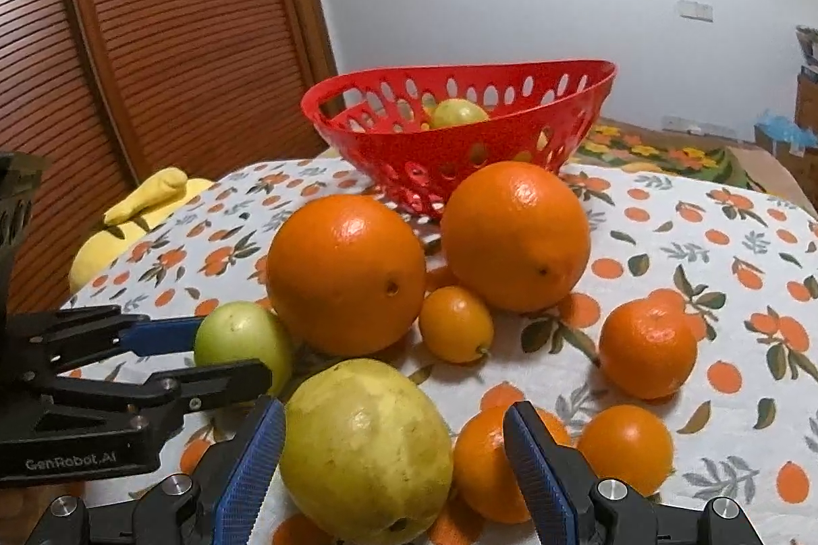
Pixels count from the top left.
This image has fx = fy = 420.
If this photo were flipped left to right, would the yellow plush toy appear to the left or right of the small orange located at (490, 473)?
right
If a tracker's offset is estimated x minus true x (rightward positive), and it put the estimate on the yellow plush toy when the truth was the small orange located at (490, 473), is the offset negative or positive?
negative
